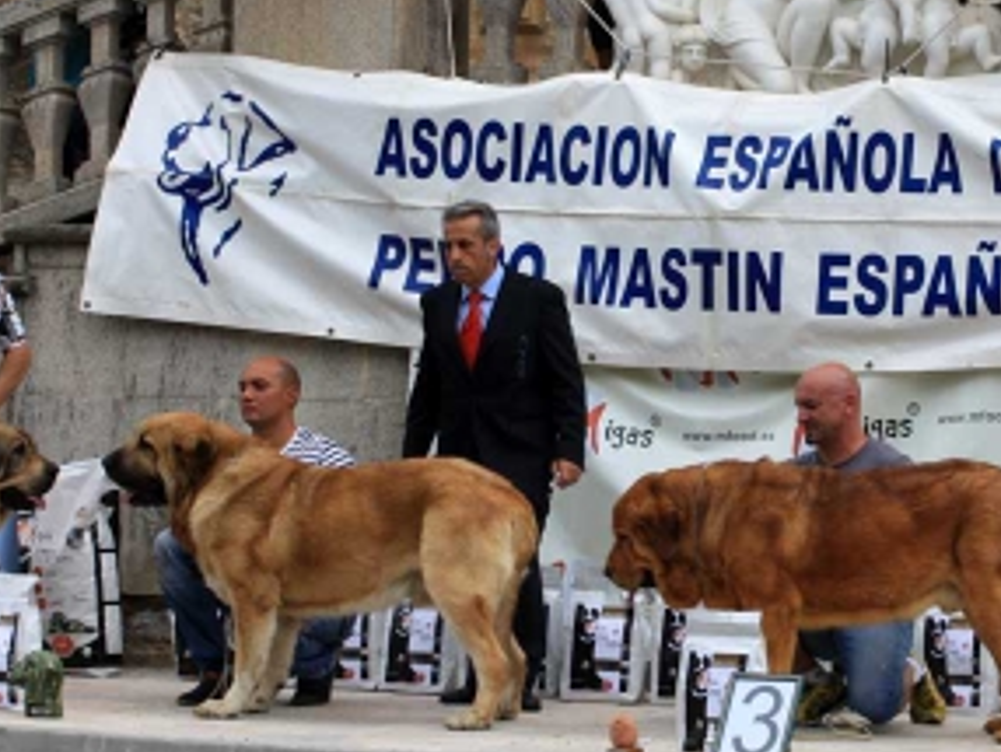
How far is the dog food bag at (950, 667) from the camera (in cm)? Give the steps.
Edges: (926, 614), (992, 712)
True size ≈ 41.8 cm
Size in the image = sqrt((992 - 926)^2 + (712 - 614)^2) = 118 px
Focal length ≈ 4120 px
Depth = focal length * true size / size in the image = 4120 * 41.8 / 118 = 1459.5 cm
